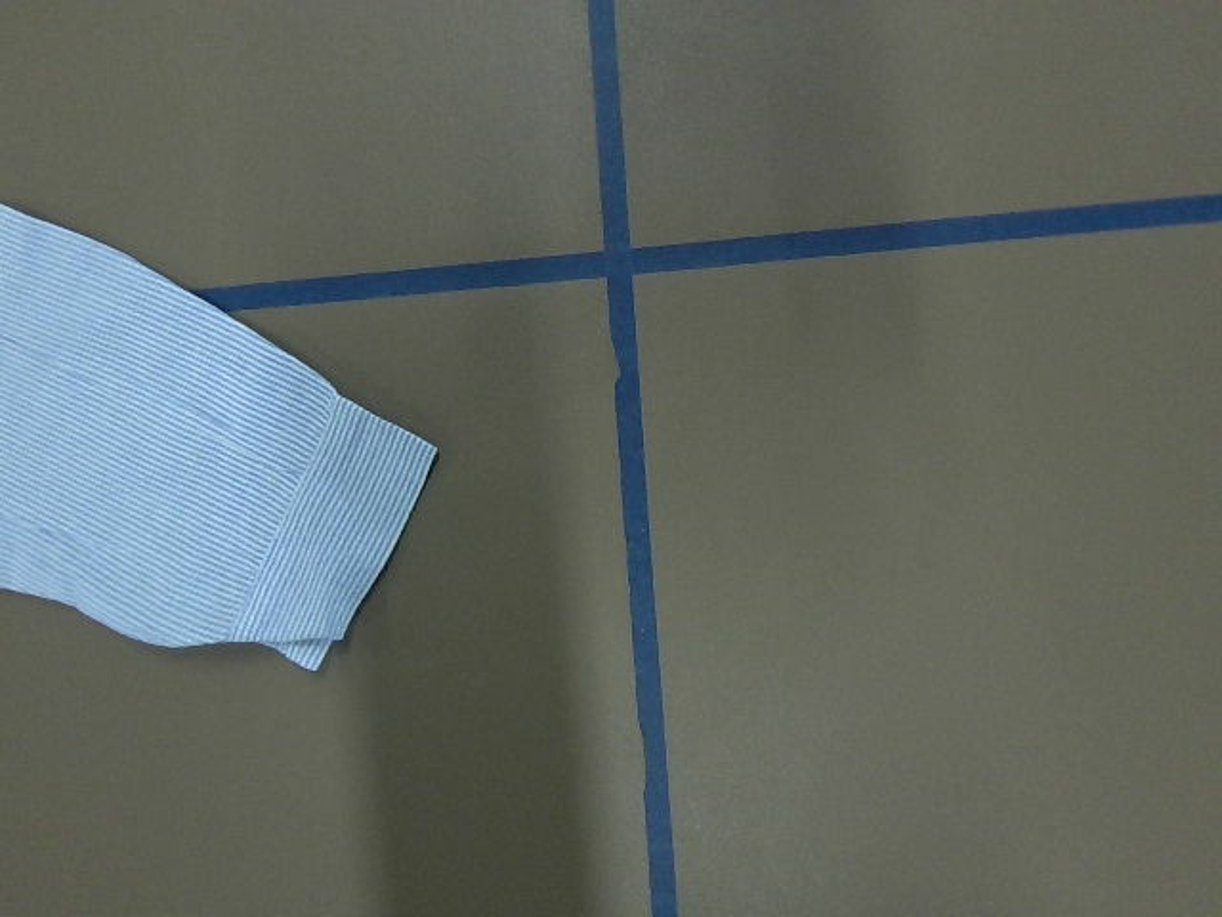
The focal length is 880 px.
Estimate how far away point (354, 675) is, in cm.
34.9
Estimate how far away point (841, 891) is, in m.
0.34
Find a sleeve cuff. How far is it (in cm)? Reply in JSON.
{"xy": [363, 482], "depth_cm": 34.3}
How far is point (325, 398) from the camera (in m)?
0.34
